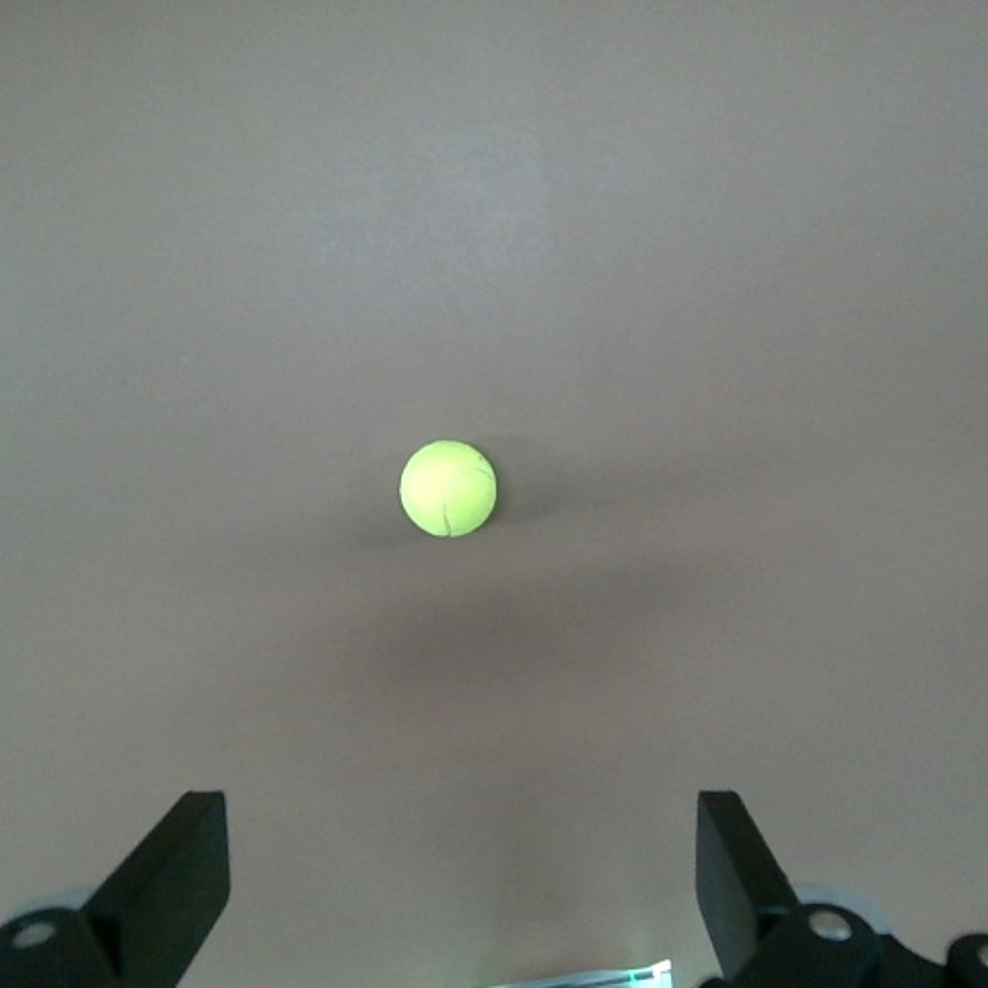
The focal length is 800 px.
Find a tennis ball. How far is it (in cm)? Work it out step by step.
Pixel: (447, 484)
Edges: (400, 488), (495, 488)
Size in pixels = 495 - 400 = 95 px
True size ≈ 6.4 cm
Depth = focal length · true size / size in pixels = 800 · 6.4 / 95 = 53.9 cm
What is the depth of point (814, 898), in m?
0.66
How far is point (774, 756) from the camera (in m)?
0.64
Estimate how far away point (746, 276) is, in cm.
55.9
